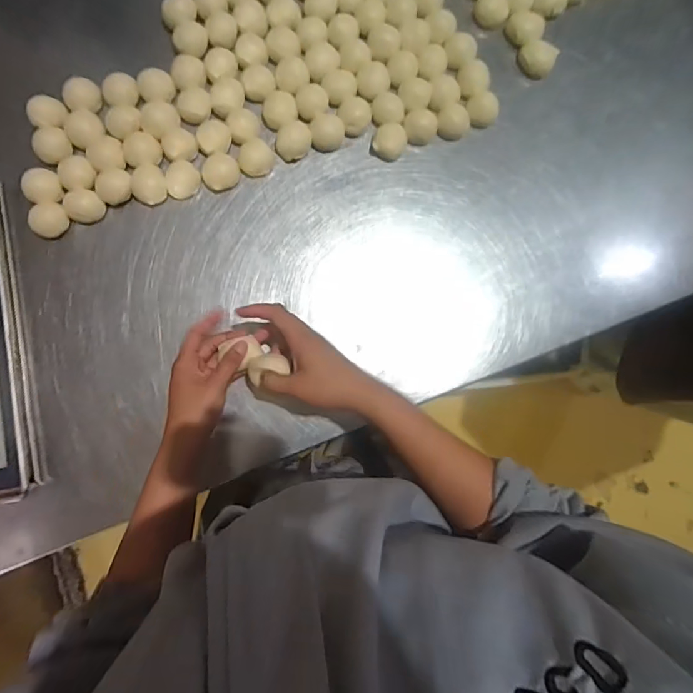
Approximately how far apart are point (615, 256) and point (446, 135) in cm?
26.8

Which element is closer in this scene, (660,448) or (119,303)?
(119,303)

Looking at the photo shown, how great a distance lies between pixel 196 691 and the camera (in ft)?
0.644

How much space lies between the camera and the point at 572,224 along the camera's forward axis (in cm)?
55.9

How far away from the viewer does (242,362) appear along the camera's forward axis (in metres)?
0.470

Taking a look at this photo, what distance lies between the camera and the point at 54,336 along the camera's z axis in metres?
0.514

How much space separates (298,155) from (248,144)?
0.062 meters

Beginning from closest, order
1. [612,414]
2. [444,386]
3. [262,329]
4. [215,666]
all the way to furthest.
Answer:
1. [215,666]
2. [262,329]
3. [444,386]
4. [612,414]

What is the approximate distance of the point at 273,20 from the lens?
0.516 m

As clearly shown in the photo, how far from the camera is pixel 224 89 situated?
51.1 centimetres

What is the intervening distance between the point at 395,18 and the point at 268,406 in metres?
0.515

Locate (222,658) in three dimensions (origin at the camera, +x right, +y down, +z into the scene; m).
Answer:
(-0.054, 0.135, 0.203)

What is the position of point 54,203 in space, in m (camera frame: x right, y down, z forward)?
(-0.345, -0.170, 0.499)

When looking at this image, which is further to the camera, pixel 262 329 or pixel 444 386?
pixel 444 386

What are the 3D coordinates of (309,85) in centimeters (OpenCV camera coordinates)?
(-4.6, -32.8, 51.8)

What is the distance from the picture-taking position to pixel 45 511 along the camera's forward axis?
69.8 cm

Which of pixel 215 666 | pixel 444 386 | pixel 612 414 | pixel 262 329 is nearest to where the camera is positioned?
pixel 215 666

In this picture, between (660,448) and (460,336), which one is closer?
(460,336)

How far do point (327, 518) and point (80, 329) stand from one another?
41.1 centimetres

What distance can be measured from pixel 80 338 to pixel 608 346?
40.93 inches

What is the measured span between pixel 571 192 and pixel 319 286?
1.163 ft

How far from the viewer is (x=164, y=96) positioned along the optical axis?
507 mm

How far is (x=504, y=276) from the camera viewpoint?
1.805 feet
